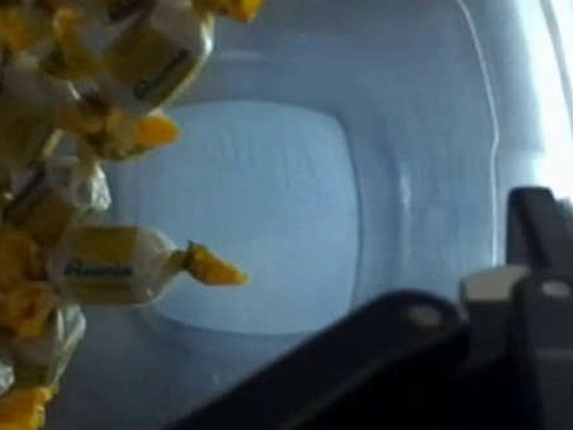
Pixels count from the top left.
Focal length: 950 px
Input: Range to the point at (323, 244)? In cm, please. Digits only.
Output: 24.2
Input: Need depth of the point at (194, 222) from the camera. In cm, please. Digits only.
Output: 24.3
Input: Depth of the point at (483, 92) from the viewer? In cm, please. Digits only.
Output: 20.1
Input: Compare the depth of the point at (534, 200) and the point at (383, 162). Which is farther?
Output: point at (383, 162)
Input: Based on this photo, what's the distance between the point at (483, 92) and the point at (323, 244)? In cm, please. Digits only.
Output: 6.2
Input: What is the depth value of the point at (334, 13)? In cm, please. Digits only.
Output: 21.4
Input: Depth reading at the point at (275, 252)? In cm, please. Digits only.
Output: 24.3
